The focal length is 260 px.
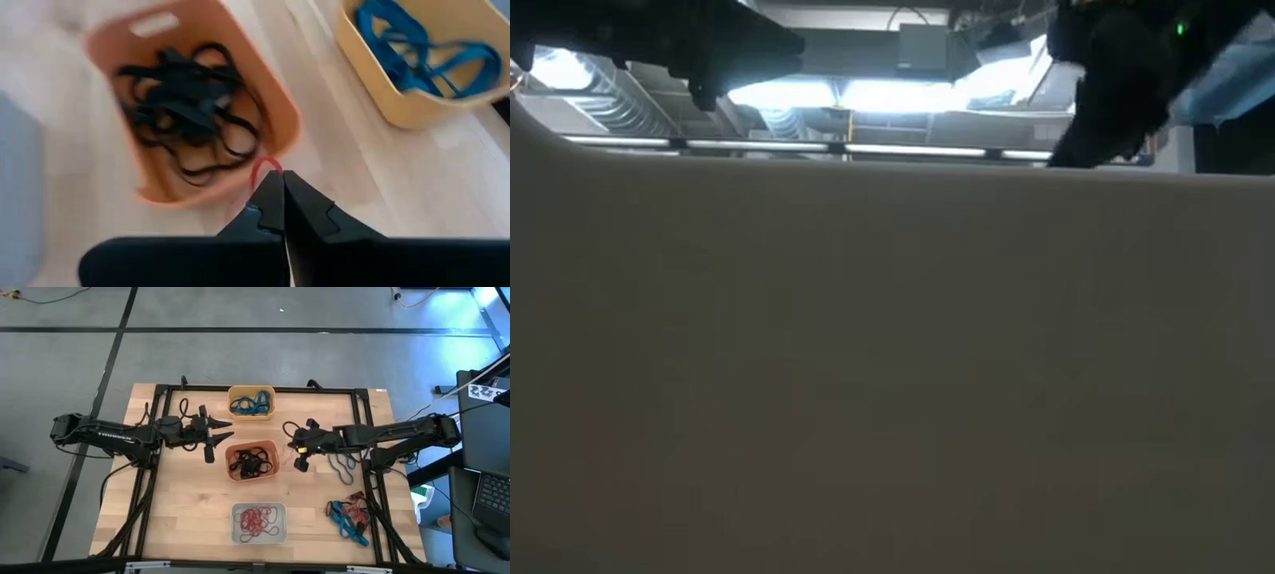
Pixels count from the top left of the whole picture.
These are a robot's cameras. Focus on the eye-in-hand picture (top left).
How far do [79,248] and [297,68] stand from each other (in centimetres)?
30.9

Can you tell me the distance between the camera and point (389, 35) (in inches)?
13.76

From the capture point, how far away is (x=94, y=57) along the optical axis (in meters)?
0.242

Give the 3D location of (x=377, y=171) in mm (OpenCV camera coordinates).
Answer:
(135, 32, 283)

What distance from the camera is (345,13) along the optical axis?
0.314 meters

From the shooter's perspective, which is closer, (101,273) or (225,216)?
(101,273)

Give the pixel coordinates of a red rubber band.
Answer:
(267, 166)

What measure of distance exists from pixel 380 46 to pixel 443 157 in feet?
0.512

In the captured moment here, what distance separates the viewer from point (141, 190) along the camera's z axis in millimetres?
203

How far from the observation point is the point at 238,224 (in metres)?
0.064

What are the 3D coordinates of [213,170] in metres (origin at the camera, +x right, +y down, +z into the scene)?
(-0.041, 0.028, 0.270)

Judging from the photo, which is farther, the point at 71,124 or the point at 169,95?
the point at 71,124

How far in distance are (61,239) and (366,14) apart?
16.86 inches

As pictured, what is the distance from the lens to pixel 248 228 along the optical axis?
6.2 centimetres

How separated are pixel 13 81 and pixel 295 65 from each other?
348mm

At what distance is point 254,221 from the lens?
2.59 inches

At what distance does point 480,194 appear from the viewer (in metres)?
0.276
